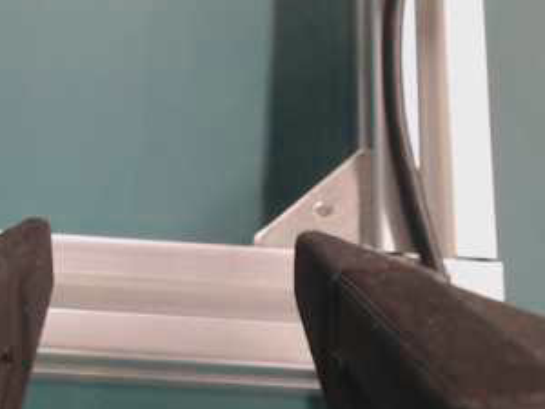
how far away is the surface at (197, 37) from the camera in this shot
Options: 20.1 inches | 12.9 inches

12.9 inches

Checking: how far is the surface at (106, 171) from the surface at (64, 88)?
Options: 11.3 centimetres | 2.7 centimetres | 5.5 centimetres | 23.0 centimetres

2.7 centimetres

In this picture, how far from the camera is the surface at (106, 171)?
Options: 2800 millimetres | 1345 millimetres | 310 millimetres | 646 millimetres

310 millimetres

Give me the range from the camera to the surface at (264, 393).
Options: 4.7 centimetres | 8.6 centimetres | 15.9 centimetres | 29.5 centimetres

29.5 centimetres

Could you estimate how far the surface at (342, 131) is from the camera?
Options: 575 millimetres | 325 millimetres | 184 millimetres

325 millimetres

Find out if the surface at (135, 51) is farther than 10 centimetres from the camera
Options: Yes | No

Yes

